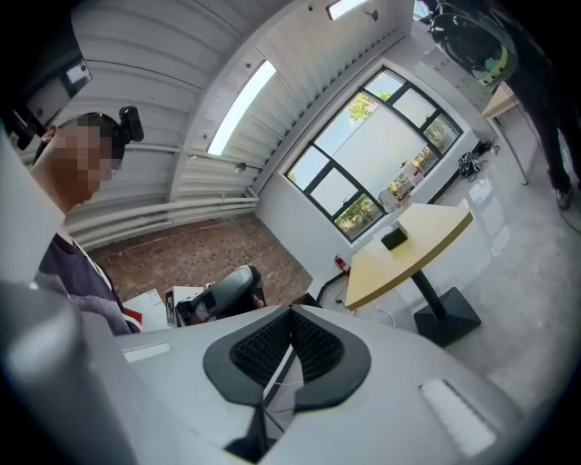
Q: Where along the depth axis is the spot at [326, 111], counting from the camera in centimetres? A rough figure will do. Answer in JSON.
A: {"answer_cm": 200}
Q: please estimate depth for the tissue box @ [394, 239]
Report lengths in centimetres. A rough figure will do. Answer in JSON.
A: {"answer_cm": 55}
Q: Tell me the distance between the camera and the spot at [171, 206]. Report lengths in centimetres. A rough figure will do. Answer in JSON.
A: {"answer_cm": 131}
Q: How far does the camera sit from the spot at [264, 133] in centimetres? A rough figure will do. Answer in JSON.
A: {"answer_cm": 196}
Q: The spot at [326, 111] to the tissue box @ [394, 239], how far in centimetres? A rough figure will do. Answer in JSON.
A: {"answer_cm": 274}
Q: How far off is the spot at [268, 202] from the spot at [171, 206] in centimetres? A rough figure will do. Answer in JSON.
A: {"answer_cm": 197}
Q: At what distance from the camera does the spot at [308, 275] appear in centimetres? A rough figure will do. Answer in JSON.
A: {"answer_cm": 292}
